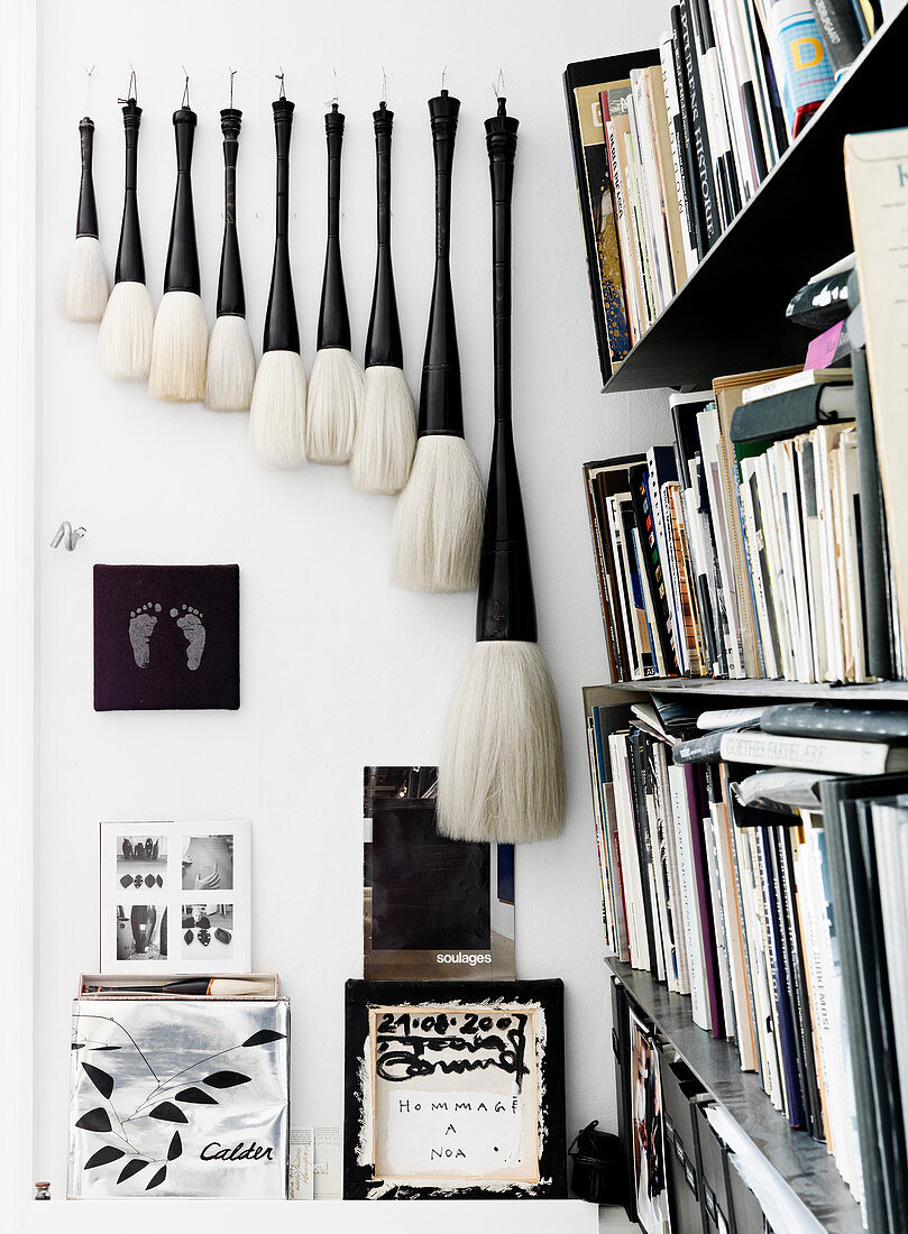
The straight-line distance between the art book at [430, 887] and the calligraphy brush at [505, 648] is 0.4 m.
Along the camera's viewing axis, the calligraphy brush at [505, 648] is 2.2 m out.
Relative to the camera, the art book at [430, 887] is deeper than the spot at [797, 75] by 0.7 m.
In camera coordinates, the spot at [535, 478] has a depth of 2.3 m.
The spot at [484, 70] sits 2.3 m from the camera.
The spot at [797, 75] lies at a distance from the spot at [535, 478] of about 0.9 m.
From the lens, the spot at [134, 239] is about 2.3 m away.
